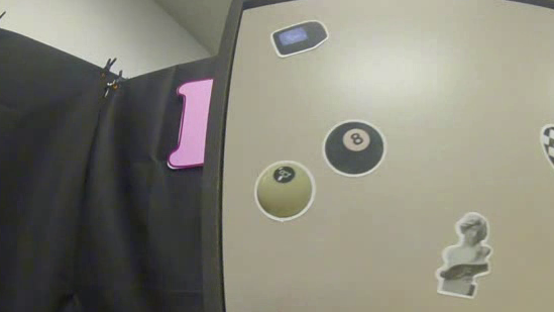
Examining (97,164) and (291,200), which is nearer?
(291,200)

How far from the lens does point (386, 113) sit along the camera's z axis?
243 mm

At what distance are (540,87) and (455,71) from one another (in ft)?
0.260

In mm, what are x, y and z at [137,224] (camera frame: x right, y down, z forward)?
(-369, 179, 776)

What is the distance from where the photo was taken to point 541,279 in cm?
15.9

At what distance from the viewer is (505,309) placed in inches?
6.35

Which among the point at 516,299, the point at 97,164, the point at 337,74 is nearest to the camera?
the point at 516,299

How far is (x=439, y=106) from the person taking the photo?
0.231 meters

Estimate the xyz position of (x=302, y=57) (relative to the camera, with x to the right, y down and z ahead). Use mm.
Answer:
(20, -106, 288)

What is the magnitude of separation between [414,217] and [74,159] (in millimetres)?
992

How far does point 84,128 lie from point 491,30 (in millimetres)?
1058

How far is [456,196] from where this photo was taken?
8.00 inches

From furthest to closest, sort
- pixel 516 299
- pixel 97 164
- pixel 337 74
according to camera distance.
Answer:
pixel 97 164 → pixel 337 74 → pixel 516 299

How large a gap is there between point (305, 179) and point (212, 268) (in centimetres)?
11.1

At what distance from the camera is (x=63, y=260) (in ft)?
2.434

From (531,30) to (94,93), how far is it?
116.9 centimetres

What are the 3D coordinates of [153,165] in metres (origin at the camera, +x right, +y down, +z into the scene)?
(-0.331, 0.011, 0.832)

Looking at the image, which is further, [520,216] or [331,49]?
[331,49]

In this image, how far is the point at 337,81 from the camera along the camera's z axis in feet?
0.877

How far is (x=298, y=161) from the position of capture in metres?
0.253

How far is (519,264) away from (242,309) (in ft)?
0.714

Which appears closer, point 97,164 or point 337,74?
point 337,74

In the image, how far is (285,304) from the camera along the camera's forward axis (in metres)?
0.216
